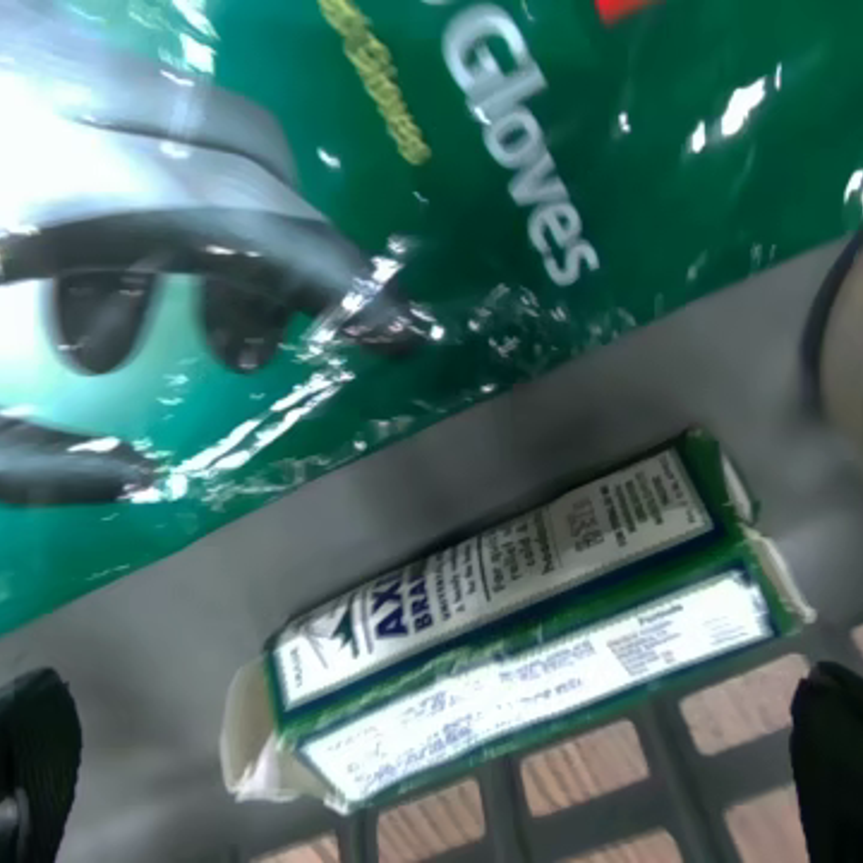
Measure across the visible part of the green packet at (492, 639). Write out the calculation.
Physical size ≈ 3.9 cm
Endpoints: (449, 545), (539, 741)
Apparent size = √((539 − 449)² + (741 − 545)²) = 216 px
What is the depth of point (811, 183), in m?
0.11
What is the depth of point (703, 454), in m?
0.13
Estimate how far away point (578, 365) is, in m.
0.13
